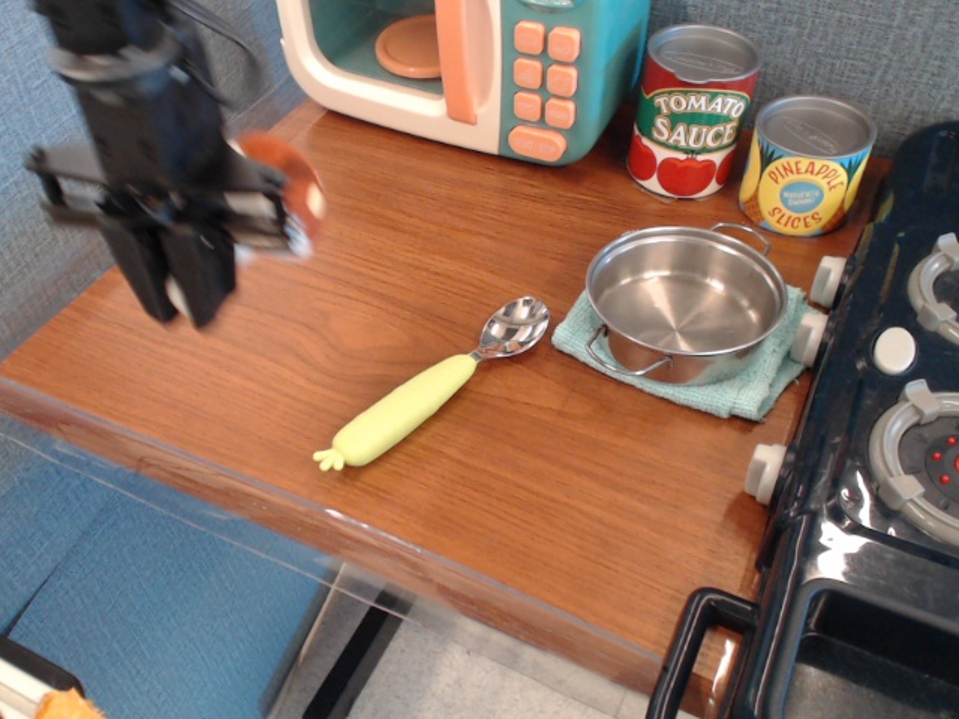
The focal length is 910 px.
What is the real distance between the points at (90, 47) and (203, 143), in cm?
5.6
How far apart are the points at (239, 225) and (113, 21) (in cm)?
8.2
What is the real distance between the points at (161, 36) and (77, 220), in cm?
8.8
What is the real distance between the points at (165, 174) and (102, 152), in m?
0.02
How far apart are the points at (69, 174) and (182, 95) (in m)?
0.06
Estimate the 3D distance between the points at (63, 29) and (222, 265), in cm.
9.7
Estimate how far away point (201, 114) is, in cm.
33.6
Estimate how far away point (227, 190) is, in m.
0.33
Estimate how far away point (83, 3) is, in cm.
28.2
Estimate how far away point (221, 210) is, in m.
0.34
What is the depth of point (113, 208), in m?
0.34
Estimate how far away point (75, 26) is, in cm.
28.7
